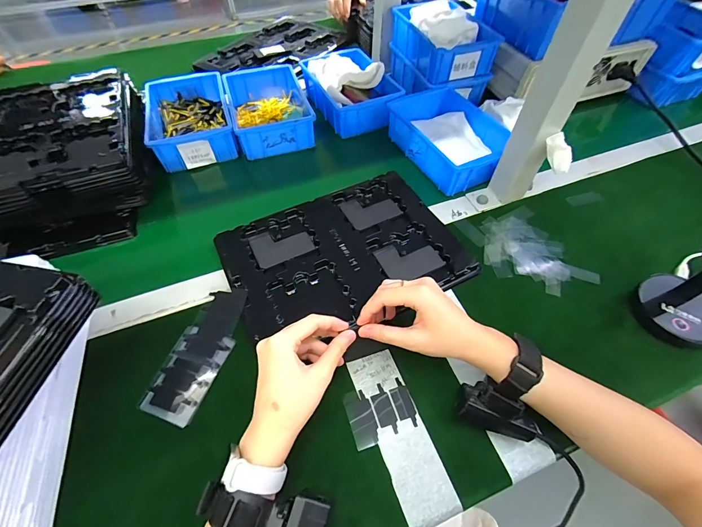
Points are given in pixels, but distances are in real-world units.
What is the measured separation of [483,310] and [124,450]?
0.421m

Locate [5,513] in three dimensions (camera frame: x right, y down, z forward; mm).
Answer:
(-278, 201, 271)

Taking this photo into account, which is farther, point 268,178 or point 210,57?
point 210,57

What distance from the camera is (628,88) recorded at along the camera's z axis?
74.5 cm

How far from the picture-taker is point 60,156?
47.9 cm

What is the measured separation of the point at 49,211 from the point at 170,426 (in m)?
0.400

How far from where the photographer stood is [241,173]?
62.9 cm

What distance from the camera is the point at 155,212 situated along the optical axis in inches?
23.83

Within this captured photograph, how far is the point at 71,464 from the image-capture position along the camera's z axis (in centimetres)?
33.0

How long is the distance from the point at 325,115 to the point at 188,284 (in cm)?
42.1

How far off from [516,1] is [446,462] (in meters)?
0.730

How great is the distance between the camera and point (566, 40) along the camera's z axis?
34.6 cm

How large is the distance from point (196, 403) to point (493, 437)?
1.023 ft

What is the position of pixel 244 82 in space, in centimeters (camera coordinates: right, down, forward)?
(-21.0, -35.9, 66.6)

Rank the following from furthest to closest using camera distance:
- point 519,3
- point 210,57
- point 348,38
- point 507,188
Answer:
1. point 348,38
2. point 210,57
3. point 519,3
4. point 507,188

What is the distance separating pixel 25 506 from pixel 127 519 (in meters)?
0.081

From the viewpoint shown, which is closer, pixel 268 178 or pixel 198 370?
pixel 198 370

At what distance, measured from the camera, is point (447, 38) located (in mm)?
640

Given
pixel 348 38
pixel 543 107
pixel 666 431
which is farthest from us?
pixel 348 38

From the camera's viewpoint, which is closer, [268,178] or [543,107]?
[543,107]

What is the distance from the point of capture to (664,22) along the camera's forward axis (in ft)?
2.276

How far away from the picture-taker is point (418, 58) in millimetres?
641

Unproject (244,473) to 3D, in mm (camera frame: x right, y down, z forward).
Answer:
(-83, 163, 261)
